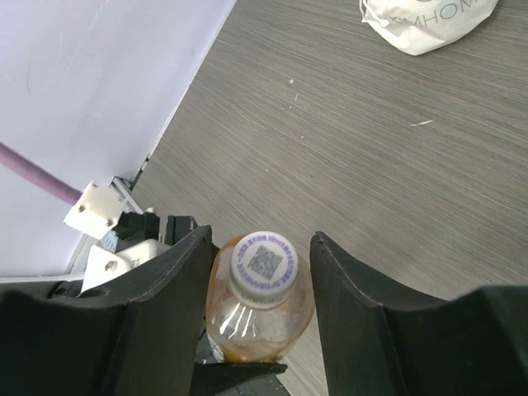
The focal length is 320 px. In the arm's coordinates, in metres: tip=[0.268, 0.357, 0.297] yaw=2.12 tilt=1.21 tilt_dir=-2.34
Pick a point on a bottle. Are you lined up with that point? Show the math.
Bottle: pixel (261, 305)
Going straight down, the gripper lands at: (259, 236)
Offset right in the picture ~ 0.005 m
Offset up in the picture ~ -0.030 m
Picture right, in the arm's axes = (cos(yaw), sin(yaw)) = (cos(2.12), sin(2.12)) = (-0.522, 0.853)
Picture up, in the arm's axes = (-sin(yaw), cos(yaw)) = (-0.853, -0.522)
Move = offset right * picture right + offset up * picture up = 0.005 * (-0.522, 0.853) + (-0.030) * (-0.853, -0.522) = (0.023, 0.020) m
Goal = tip + move = (0.268, 0.357) + (0.023, 0.020) = (0.291, 0.377) m
Distance to move = sqrt(0.023**2 + 0.020**2) = 0.030 m
Lined up (within 0.02 m)? 0.030 >= 0.02, so no
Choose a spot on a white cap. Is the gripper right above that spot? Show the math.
White cap: pixel (265, 260)
Going straight down, the gripper lands at: (259, 236)
Offset right in the picture ~ 0.009 m
Offset up in the picture ~ -0.012 m
Picture right, in the arm's axes = (cos(yaw), sin(yaw)) = (cos(2.12), sin(2.12)) = (-0.522, 0.853)
Picture up, in the arm's axes = (-sin(yaw), cos(yaw)) = (-0.853, -0.522)
Move = offset right * picture right + offset up * picture up = 0.009 * (-0.522, 0.853) + (-0.012) * (-0.853, -0.522) = (0.006, 0.014) m
Goal = tip + move = (0.268, 0.357) + (0.006, 0.014) = (0.274, 0.371) m
Distance to move = sqrt(0.006**2 + 0.014**2) = 0.015 m
Lined up (within 0.02 m)? 0.015 < 0.02, so yes
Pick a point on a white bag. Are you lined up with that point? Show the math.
White bag: pixel (417, 26)
Going straight down, the gripper lands at: (259, 236)
Offset right in the picture ~ 0.062 m
Offset up in the picture ~ 0.251 m
Picture right, in the arm's axes = (cos(yaw), sin(yaw)) = (cos(2.12), sin(2.12)) = (-0.522, 0.853)
Picture up, in the arm's axes = (-sin(yaw), cos(yaw)) = (-0.853, -0.522)
Move = offset right * picture right + offset up * picture up = 0.062 * (-0.522, 0.853) + 0.251 * (-0.853, -0.522) = (-0.246, -0.078) m
Goal = tip + move = (0.268, 0.357) + (-0.246, -0.078) = (0.022, 0.279) m
Distance to move = sqrt((-0.246)**2 + (-0.078)**2) = 0.258 m
Lined up (within 0.02 m)? 0.258 >= 0.02, so no
